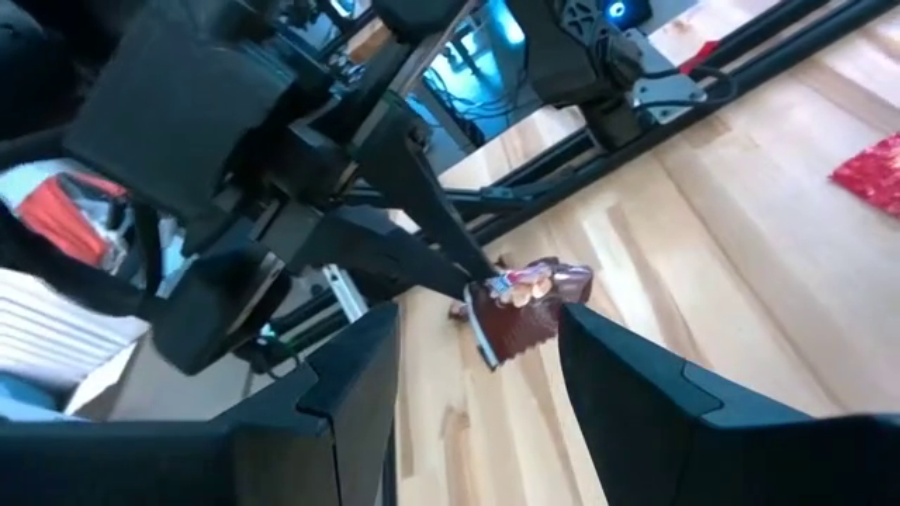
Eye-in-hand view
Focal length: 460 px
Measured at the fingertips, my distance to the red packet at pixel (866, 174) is 40 centimeters.
